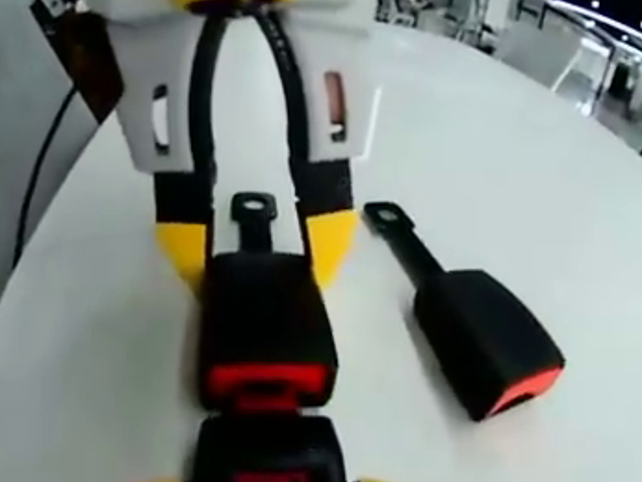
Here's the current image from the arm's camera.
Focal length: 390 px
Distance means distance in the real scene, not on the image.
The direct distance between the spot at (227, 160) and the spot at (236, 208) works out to 0.071 m.
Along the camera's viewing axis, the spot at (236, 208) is 0.242 m out.
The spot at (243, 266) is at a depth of 0.167 m.
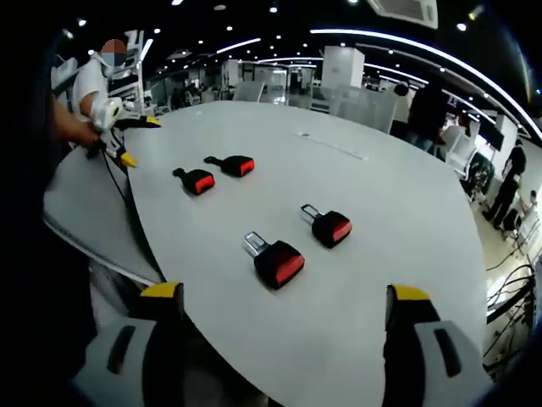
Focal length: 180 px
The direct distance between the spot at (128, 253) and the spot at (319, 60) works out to 6.516 m.
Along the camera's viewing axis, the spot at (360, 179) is 0.411 m out.
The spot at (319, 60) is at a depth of 4.263 m.
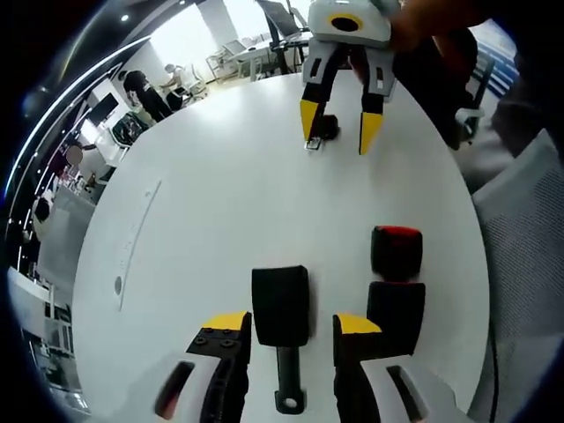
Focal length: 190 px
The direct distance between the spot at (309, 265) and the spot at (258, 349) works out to 0.104 m.
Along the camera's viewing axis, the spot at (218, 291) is 0.195 m out.
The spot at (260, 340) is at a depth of 0.143 m.
